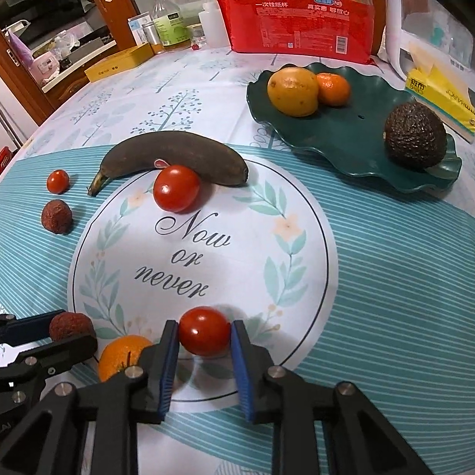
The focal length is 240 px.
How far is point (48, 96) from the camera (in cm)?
85.9
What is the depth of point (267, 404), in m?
0.067
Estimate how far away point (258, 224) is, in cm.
15.5
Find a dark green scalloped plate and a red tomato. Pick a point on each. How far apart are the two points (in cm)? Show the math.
Dark green scalloped plate: at (347, 134), depth ≈ 16.5 cm
Red tomato: at (203, 328), depth ≈ 11.0 cm
Gap in the image plane ≈ 20.2 cm
Depth gap = 16.5 - 11.0 = 5.5 cm
Total distance = √(gap in the image plane² + depth gap²) = √(20.2² + 5.5²) = 20.9 cm
